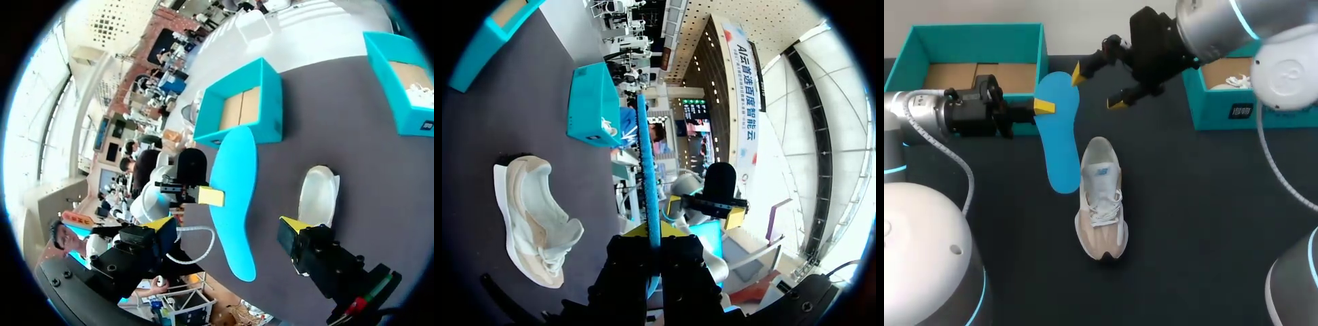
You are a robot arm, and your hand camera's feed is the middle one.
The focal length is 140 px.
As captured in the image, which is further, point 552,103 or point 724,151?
point 724,151

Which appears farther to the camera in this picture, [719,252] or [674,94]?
[674,94]

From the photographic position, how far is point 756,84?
4.741 metres

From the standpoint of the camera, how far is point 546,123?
30.6cm

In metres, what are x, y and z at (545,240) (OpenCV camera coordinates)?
(-0.173, 0.113, 0.147)

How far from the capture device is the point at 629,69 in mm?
4484

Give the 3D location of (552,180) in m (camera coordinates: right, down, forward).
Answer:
(-0.302, 0.042, 0.330)

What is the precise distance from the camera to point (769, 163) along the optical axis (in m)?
4.836

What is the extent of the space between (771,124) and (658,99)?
5.834m

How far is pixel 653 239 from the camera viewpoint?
77 mm

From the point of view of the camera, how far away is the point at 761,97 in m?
4.792

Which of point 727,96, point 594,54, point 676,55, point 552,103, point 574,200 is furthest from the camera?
point 676,55

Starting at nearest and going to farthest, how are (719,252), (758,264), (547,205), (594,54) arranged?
(547,205) < (594,54) < (719,252) < (758,264)

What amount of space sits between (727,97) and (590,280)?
699.8 centimetres

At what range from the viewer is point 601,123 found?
0.438 meters

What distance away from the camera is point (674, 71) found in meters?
6.872

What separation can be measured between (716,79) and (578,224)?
7594 millimetres

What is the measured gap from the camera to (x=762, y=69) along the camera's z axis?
13.483 ft

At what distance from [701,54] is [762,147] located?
5808 millimetres

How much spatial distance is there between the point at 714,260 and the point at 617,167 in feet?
3.464

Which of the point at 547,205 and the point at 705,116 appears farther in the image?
the point at 705,116

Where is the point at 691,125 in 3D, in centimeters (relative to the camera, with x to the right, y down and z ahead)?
(177.0, -211.4, 704.7)

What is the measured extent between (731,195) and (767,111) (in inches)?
280.39
